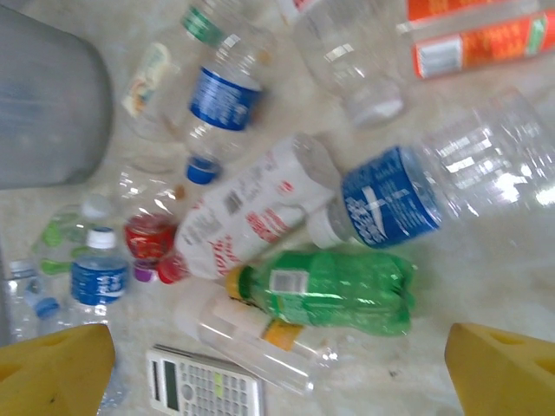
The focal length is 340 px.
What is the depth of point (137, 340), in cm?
45.9
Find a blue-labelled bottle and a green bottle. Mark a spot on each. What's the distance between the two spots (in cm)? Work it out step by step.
Blue-labelled bottle: pixel (390, 199), depth ≈ 21.5 cm
Green bottle: pixel (338, 290), depth ≈ 24.8 cm
Gap across the image ≈ 7.1 cm
Depth gap = 24.8 − 21.5 = 3.3 cm
Straight-line distance = √(gap across the image² + depth gap²) = √(7.1² + 3.3²) = 7.8 cm
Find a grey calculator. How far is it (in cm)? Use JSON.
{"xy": [204, 386], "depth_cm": 38.0}
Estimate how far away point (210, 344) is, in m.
0.319
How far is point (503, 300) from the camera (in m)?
0.241
